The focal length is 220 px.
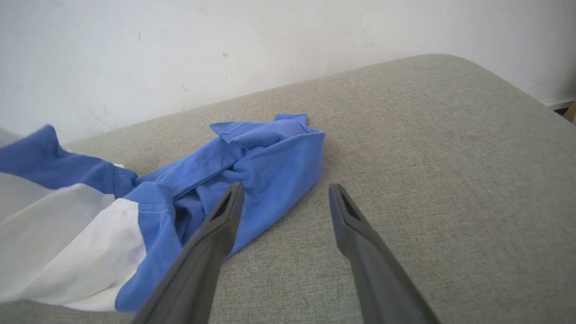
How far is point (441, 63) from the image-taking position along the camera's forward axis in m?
0.35

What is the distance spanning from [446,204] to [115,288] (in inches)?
10.72

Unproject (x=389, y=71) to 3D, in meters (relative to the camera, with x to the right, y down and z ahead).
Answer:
(0.169, -0.145, 0.361)

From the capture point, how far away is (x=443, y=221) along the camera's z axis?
17.4 cm

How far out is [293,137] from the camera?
0.647 feet

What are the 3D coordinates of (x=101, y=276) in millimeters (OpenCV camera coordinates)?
(-140, 89, 165)

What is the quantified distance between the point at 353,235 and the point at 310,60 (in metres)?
0.48

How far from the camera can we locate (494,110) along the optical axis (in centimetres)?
24.9

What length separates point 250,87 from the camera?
0.53 meters

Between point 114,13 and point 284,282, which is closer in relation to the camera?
point 284,282

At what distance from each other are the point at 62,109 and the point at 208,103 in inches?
14.81

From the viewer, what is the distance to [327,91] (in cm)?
35.2

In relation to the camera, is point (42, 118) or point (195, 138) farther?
point (42, 118)

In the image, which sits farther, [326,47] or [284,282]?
[326,47]

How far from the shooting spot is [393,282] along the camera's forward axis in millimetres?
63

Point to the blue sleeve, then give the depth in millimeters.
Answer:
[270,153], 199 millimeters

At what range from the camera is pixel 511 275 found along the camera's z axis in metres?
0.14

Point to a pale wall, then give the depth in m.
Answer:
(225, 36), 0.452 m

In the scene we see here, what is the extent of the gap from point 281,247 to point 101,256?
0.452 feet
